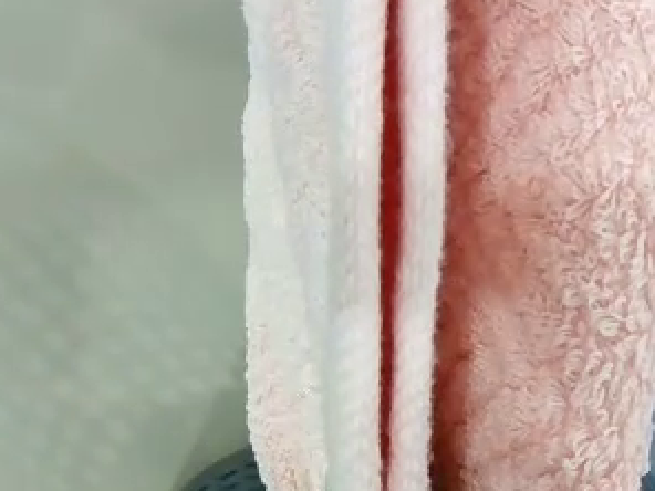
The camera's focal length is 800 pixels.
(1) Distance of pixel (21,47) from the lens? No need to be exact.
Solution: 0.45m.
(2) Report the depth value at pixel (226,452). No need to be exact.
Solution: 0.52m.
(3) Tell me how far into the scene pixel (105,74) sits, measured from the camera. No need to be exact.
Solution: 0.46m.
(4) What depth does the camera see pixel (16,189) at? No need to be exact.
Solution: 0.47m.
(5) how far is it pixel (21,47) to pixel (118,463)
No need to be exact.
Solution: 0.27m.
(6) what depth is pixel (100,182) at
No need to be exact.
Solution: 0.47m.
